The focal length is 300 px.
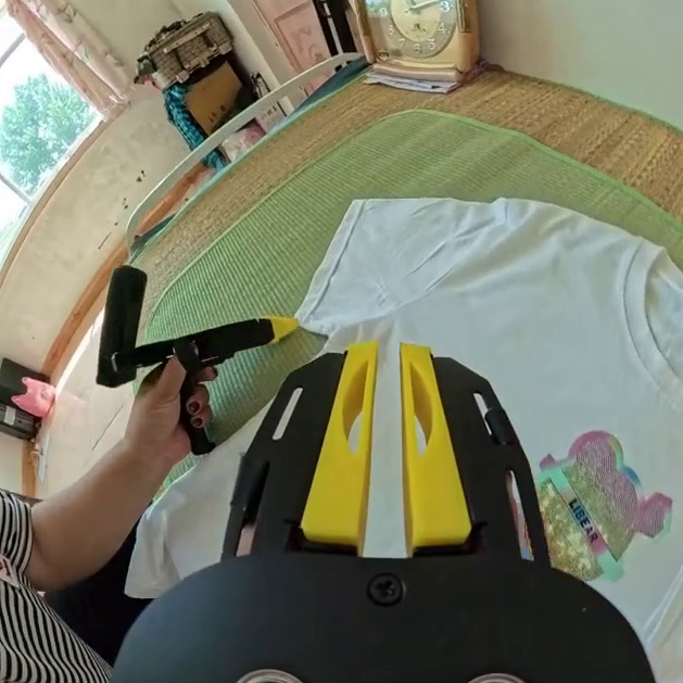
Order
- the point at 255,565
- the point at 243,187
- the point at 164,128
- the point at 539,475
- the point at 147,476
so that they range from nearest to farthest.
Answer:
1. the point at 255,565
2. the point at 539,475
3. the point at 147,476
4. the point at 243,187
5. the point at 164,128

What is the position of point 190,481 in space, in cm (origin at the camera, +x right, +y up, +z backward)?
(-17.8, -15.7, -30.8)

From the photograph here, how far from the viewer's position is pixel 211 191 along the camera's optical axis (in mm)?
667

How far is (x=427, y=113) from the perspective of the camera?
444 millimetres

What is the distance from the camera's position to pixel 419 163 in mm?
389

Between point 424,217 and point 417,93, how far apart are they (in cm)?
40.5

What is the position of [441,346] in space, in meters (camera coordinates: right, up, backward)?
(0.090, -0.005, -0.264)

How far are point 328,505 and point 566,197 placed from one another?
387 mm

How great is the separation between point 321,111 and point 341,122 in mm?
128

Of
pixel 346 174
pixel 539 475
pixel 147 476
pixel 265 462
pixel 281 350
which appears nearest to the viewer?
pixel 265 462

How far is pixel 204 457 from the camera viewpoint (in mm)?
312

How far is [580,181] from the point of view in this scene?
0.861ft

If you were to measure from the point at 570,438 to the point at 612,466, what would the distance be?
0.04 metres

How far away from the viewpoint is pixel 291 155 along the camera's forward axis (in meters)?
0.57

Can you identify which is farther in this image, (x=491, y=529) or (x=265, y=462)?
(x=265, y=462)

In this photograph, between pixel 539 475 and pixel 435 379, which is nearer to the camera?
pixel 435 379

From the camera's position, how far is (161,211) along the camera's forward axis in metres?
2.26

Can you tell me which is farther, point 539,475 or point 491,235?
point 491,235

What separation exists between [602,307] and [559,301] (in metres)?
0.04

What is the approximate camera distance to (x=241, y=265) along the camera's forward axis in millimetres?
459

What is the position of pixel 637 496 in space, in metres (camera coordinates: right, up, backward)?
(0.221, -0.119, -0.139)

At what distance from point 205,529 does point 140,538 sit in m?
0.11

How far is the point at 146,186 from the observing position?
205.9 cm
